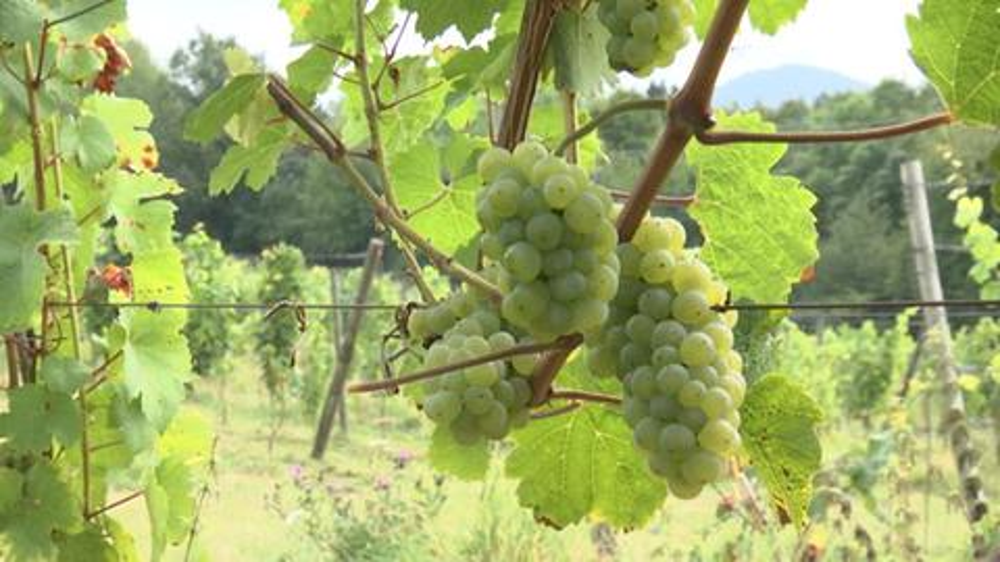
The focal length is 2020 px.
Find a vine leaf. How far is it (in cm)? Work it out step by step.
Pixel: (753, 215)
Endpoints: (721, 113), (778, 300)
Span in the image = √((778 − 721)² + (300 − 113)²) = 195 px
Actual span ≈ 11.8 cm
Depth = focal length × actual span / span in the image = 2020 × 11.8 / 195 = 122.2 cm
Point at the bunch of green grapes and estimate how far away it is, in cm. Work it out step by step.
Pixel: (673, 359)
Endpoints: (648, 219), (696, 494)
Span in the image = √((696 − 648)² + (494 − 219)²) = 279 px
Actual span ≈ 14.2 cm
Depth = focal length × actual span / span in the image = 2020 × 14.2 / 279 = 102.8 cm
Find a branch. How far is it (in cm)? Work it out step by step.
Pixel: (828, 134)
Endpoints: (698, 140), (953, 119)
Span in the image = √((953 − 698)² + (140 − 119)²) = 256 px
Actual span ≈ 12.5 cm
Depth = focal length × actual span / span in the image = 2020 × 12.5 / 256 = 98.6 cm
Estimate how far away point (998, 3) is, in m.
0.998
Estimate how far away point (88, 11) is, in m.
1.792
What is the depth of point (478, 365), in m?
1.038
